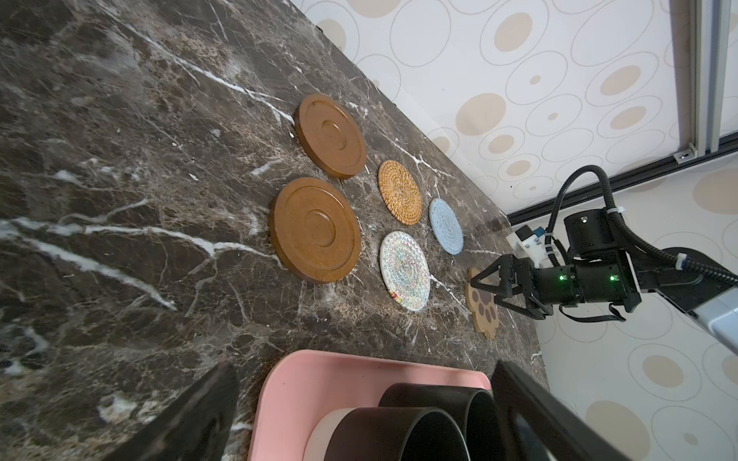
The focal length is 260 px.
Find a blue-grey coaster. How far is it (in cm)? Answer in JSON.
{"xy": [444, 223], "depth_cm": 49.1}
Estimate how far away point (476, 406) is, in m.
0.243
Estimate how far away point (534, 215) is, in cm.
83.3
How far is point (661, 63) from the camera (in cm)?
46.8
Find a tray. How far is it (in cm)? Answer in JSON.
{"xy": [316, 383], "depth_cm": 22.8}
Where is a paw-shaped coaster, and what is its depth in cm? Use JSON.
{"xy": [480, 303], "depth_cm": 50.5}
